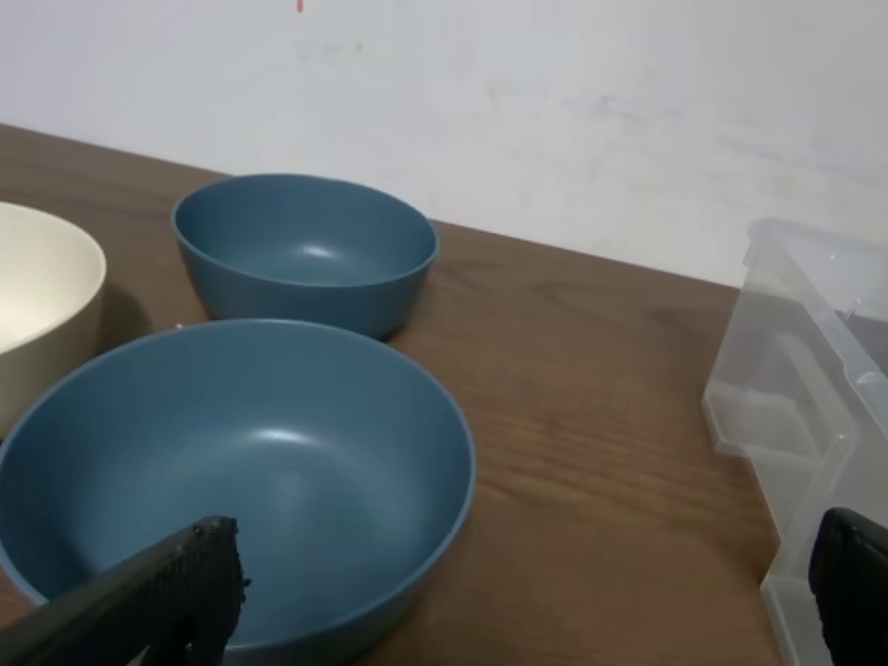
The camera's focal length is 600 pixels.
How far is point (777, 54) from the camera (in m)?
0.511
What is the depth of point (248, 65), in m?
0.543
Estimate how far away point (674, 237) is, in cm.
60.2
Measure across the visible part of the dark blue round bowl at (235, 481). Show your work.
Physical span: about 16.9 cm
Edge pixels: (29, 413), (444, 549)
Apparent span = sqrt((444 - 29)^2 + (549 - 413)^2) = 437 px
